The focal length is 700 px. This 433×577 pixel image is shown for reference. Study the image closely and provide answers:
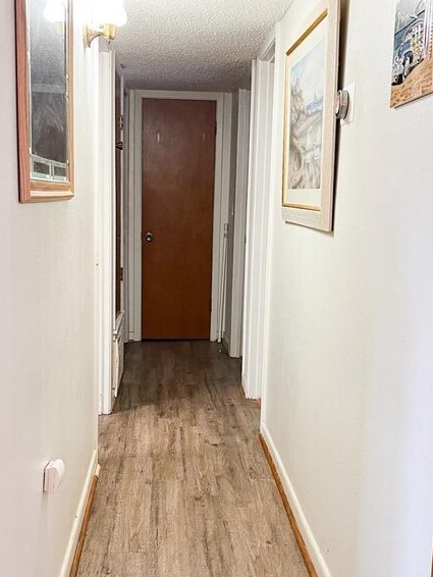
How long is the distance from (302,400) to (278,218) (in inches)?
41.0

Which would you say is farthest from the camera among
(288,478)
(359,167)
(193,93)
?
(193,93)

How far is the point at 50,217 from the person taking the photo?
1.89 metres

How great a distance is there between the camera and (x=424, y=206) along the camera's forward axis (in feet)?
4.92

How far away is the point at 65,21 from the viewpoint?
2.11 m

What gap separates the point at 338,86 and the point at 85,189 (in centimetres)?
101

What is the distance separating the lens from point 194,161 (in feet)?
19.5

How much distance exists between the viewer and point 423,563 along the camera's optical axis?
1434mm

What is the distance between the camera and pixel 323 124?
2.40 meters

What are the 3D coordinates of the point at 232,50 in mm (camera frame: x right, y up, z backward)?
(92, 1346, -4042)

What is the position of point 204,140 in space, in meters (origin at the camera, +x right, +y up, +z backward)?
(-0.10, 1.24, -5.92)

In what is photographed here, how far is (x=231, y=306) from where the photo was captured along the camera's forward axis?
5550 millimetres

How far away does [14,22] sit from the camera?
144 centimetres

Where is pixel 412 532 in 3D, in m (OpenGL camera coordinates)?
(0.43, -0.53, -1.51)

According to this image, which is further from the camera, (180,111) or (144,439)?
(180,111)

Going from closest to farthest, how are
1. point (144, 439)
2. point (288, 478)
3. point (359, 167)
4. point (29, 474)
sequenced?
point (29, 474) < point (359, 167) < point (288, 478) < point (144, 439)

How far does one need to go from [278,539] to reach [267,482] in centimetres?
55

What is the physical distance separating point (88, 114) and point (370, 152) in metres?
1.26

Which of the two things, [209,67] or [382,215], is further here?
[209,67]

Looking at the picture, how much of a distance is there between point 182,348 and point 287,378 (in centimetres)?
286

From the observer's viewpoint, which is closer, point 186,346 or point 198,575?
point 198,575

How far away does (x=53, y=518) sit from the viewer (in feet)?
6.55

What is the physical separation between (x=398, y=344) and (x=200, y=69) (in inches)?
137
